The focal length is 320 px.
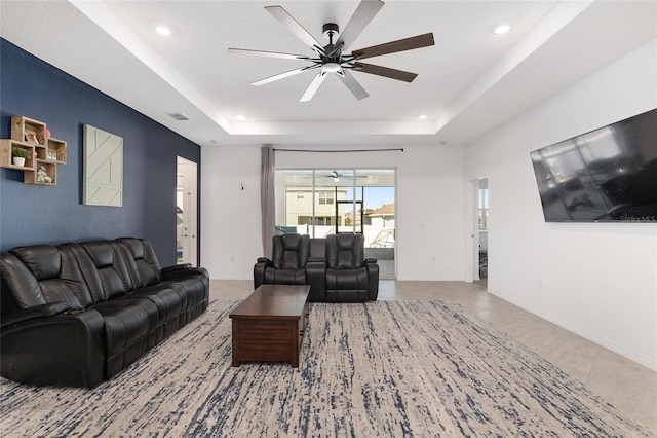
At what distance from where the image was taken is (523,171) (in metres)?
4.62

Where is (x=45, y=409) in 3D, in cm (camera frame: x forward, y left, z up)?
(210, 186, -125)

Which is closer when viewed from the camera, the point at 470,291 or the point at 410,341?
the point at 410,341

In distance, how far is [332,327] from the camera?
375 centimetres

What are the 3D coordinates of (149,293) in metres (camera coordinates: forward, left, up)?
(3.21, 1.80, -0.75)

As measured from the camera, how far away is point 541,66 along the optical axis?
318cm

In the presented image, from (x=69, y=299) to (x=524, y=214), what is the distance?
5.48 m

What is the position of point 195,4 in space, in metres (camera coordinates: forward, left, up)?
(2.64, 1.10, 1.77)

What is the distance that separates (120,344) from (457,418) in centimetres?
253

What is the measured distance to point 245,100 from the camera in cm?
483

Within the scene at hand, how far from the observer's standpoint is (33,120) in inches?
111

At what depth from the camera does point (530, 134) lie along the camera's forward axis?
440 cm

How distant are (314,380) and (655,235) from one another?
314 cm

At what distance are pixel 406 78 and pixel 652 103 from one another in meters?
2.08

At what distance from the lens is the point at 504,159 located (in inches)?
202

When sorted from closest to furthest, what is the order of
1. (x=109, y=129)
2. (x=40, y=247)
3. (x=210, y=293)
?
(x=40, y=247) < (x=109, y=129) < (x=210, y=293)

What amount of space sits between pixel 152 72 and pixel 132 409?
123 inches

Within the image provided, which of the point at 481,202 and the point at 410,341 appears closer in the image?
the point at 410,341

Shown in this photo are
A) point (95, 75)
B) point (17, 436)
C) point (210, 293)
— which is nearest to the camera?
point (17, 436)

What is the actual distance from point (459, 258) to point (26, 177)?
677cm

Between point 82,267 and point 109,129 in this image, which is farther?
point 109,129

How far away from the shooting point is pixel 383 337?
135 inches

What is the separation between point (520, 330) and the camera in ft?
12.1
